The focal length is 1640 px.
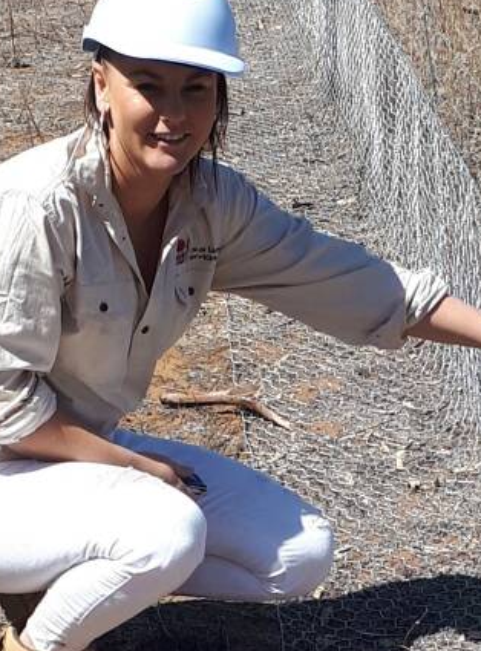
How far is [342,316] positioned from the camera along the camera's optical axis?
9.87ft

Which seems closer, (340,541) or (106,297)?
(106,297)

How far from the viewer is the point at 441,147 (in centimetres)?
413

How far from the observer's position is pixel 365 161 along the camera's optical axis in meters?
5.55

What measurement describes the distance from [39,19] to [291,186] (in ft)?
9.15

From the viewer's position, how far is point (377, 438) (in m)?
3.96

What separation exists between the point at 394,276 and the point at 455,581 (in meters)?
0.75

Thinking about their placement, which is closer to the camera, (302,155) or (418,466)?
(418,466)

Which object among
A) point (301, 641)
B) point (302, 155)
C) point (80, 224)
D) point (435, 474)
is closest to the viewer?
point (80, 224)

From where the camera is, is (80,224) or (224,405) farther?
(224,405)

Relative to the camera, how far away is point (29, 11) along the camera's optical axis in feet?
26.4

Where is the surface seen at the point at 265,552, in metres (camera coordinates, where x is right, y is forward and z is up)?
(0.04, 2.99, -0.41)

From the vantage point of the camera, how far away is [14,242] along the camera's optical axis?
2.56 m

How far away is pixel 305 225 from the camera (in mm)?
2982

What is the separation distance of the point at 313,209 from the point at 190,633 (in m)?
2.36

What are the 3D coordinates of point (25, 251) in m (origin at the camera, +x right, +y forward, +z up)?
(-0.34, 2.56, 0.12)

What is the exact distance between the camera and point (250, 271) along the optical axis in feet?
9.78

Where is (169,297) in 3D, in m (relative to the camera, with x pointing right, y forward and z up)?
(-0.12, 2.78, 0.05)

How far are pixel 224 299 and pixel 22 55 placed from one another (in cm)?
279

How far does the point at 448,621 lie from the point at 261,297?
0.74 meters

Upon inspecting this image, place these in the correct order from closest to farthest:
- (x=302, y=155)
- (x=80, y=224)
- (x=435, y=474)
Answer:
(x=80, y=224)
(x=435, y=474)
(x=302, y=155)

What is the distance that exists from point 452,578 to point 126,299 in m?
1.06

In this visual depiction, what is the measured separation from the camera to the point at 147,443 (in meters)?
3.10
